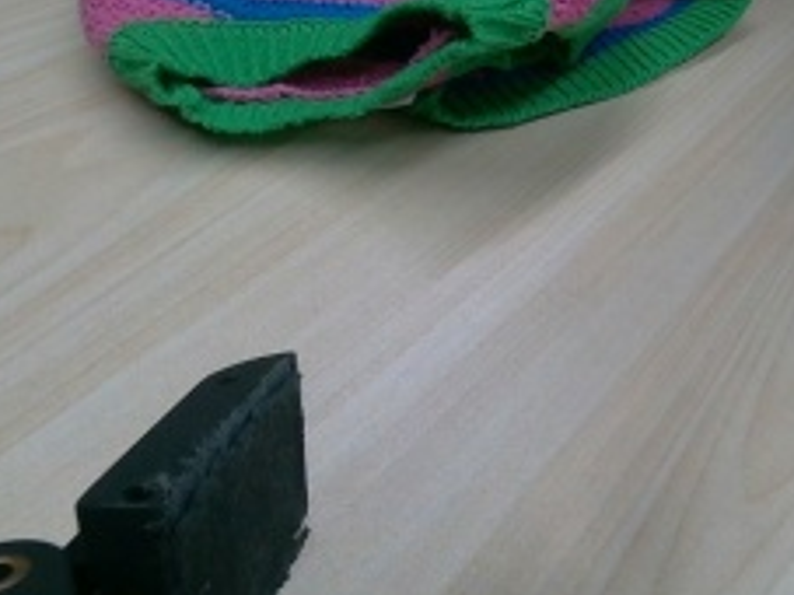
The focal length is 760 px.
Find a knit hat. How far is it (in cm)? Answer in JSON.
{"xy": [274, 29], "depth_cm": 22.0}
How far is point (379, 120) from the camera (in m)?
0.221
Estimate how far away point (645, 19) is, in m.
0.264
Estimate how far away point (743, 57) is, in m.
0.269
